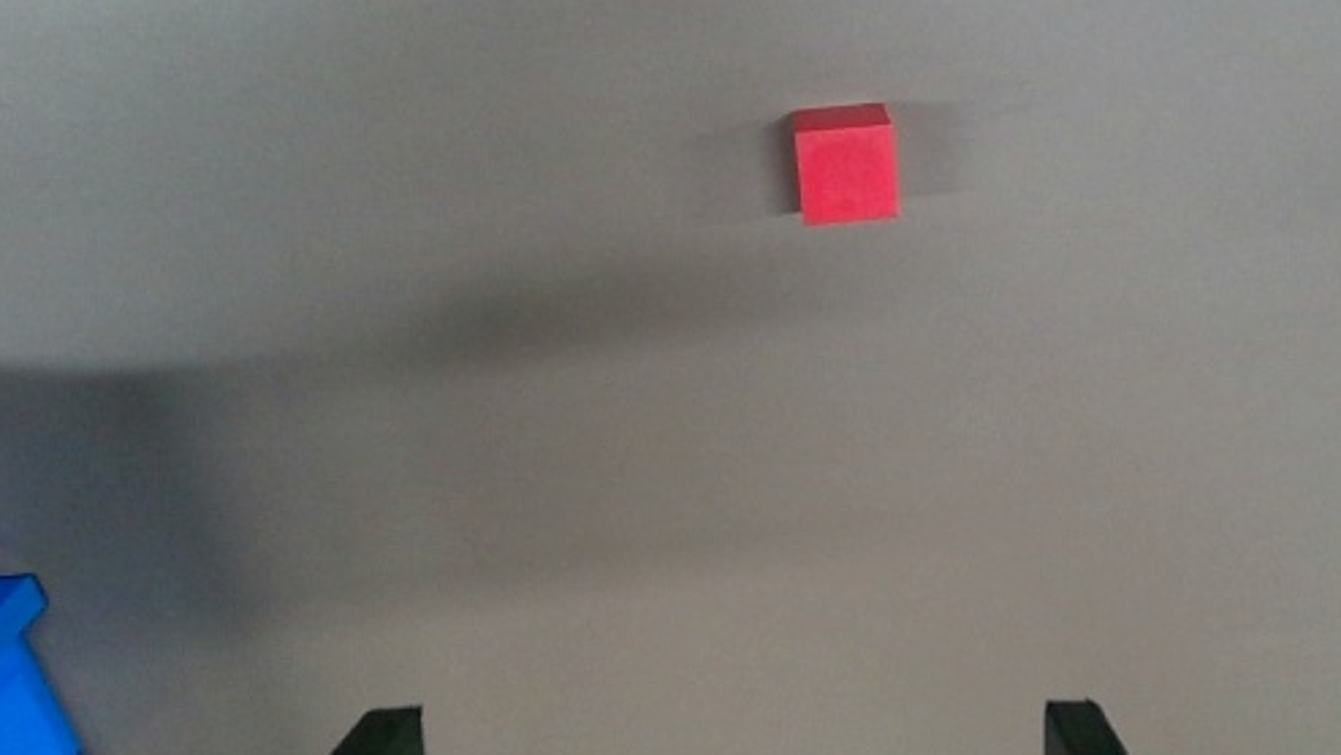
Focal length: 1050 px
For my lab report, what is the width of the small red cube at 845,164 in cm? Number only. 3.6
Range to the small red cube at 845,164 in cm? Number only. 37.8
